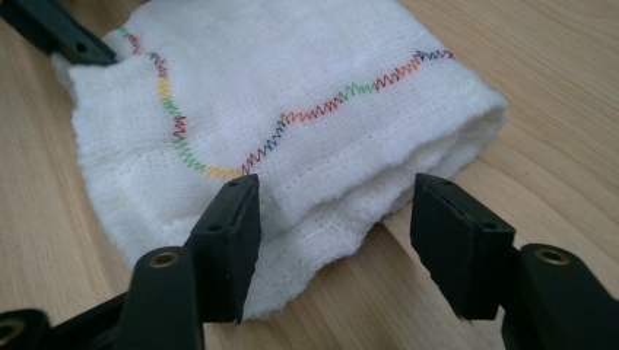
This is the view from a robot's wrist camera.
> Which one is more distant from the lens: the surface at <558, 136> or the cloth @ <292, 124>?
the surface at <558, 136>
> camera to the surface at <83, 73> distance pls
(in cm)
Around 11.5 centimetres.
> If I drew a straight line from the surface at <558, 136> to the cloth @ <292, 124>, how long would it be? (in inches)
My estimate is 4.6 inches.
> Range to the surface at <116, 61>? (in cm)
It's roughly 12.4 centimetres from the lens.
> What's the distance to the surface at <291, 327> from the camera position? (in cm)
Around 10.2 centimetres.
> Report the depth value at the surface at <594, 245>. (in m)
Close to 0.113 metres.
